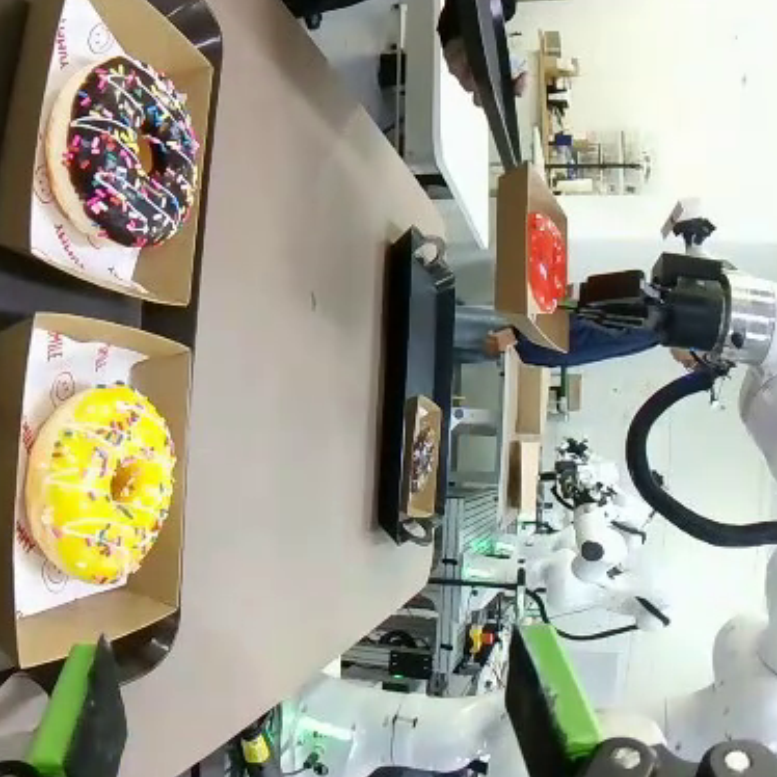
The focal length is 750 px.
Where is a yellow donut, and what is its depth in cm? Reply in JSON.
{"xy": [102, 453], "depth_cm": 32.3}
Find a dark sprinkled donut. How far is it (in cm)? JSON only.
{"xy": [129, 152], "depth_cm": 32.4}
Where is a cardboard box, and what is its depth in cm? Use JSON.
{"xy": [125, 609], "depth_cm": 36.2}
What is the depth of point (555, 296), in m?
0.632
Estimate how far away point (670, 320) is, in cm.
64.2
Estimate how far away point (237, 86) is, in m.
0.506
